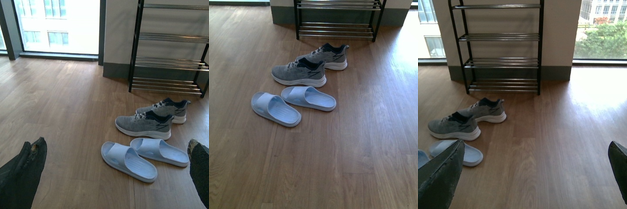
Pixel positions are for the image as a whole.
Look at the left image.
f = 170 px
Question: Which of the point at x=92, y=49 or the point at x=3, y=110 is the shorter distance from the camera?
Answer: point at x=3, y=110

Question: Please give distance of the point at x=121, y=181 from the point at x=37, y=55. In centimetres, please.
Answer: 152.6

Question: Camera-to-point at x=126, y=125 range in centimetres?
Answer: 81.1

